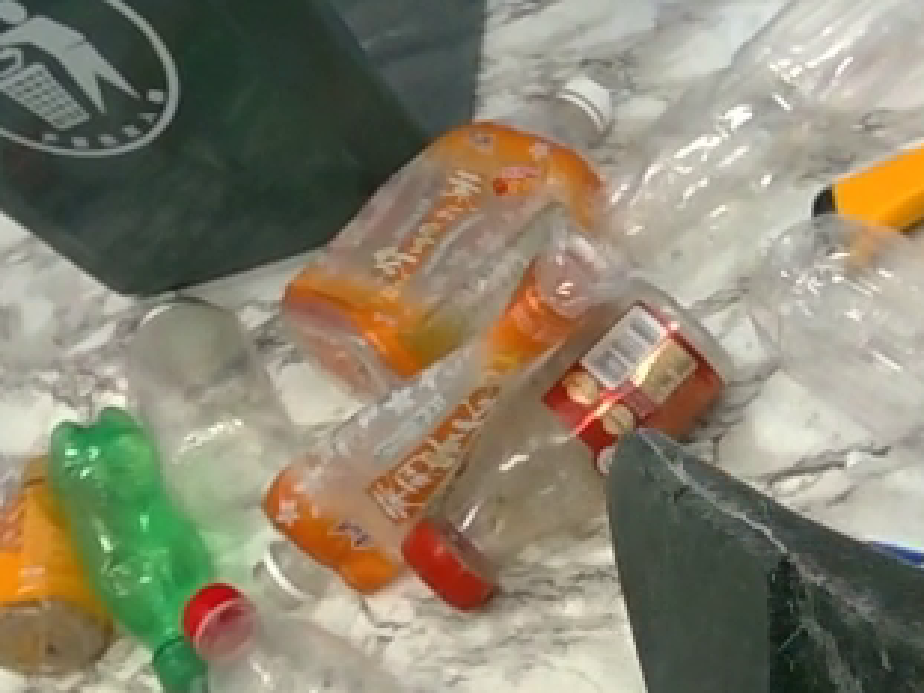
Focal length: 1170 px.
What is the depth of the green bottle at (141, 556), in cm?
55.5
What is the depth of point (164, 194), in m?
0.655
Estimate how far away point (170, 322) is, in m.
0.624
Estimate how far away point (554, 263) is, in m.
0.444
